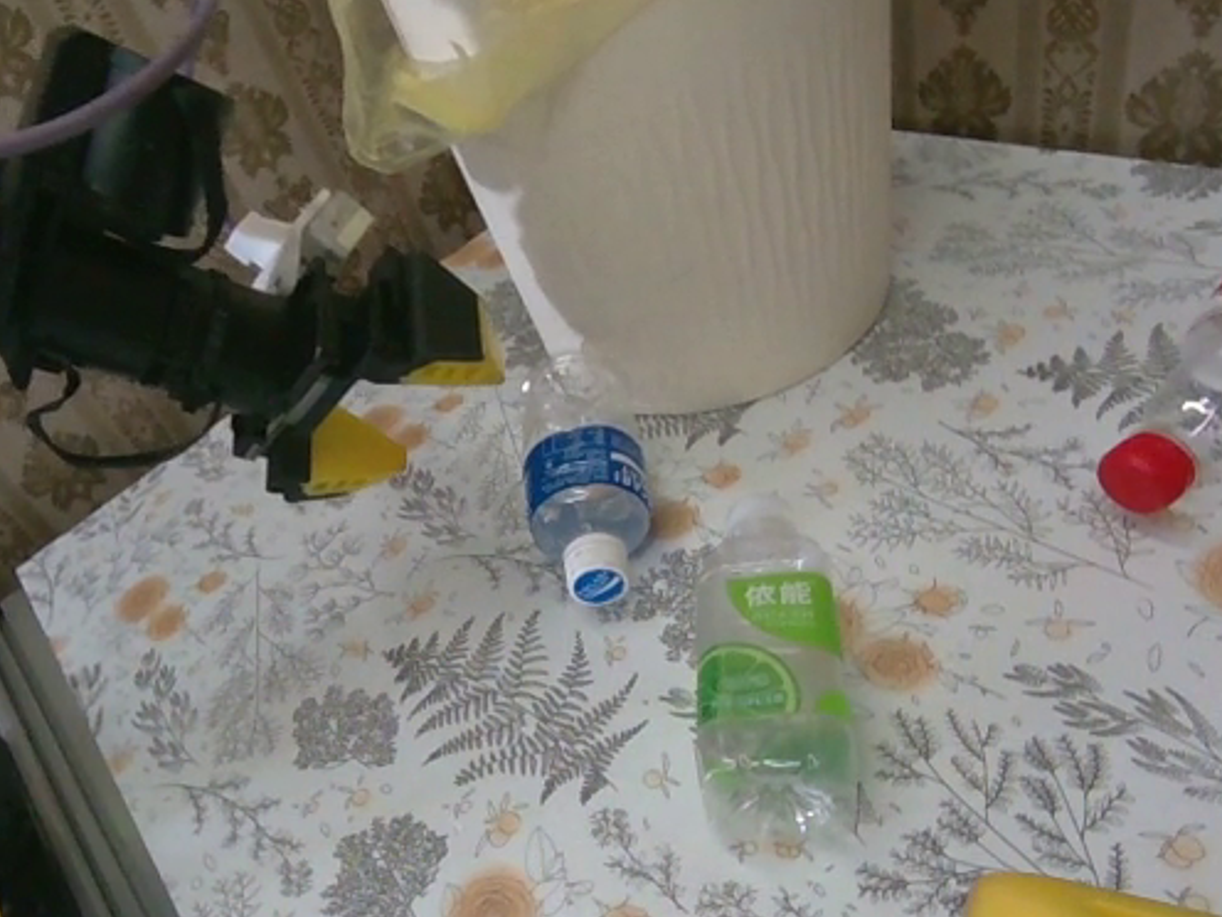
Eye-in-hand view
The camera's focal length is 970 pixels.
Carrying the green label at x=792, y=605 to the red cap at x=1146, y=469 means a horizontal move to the right in the frame.
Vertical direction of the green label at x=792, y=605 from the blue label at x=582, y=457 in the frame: down
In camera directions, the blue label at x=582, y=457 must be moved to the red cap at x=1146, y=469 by 22.1 cm to the right, 1.5 cm down and 9.5 cm back.
